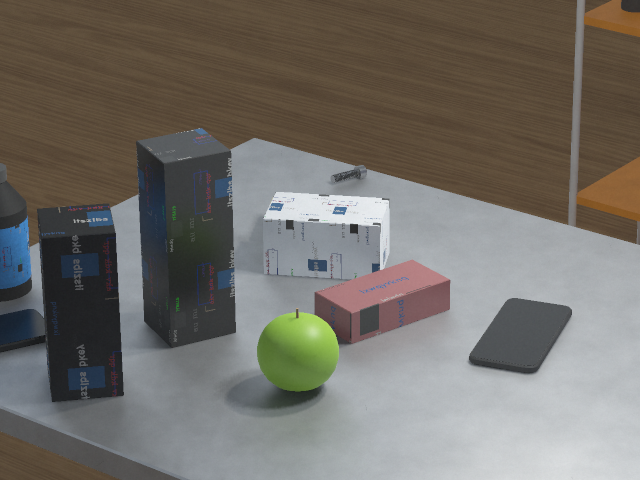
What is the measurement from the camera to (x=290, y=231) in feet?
7.96

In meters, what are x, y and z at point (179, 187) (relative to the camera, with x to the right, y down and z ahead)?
(-0.139, -0.052, 2.228)

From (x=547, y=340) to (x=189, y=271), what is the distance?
1.210ft

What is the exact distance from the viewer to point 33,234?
4338mm

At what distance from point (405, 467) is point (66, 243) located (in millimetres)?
382

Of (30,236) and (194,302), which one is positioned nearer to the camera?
(194,302)

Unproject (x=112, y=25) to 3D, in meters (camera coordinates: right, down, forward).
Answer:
(-0.501, -0.518, 5.453)

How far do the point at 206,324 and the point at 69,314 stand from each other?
192 mm

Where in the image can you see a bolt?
(350, 174)

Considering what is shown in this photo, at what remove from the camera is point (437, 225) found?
256.8 centimetres

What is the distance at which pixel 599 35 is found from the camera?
17.577 ft

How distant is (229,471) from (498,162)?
264.3 cm

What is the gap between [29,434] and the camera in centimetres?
217.3

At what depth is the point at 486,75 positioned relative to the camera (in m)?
5.12

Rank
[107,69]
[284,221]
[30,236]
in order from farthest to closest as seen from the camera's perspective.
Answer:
[107,69] > [30,236] > [284,221]

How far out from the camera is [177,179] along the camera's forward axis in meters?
2.22

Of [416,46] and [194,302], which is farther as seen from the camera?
[416,46]

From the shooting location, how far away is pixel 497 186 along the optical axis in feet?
14.87
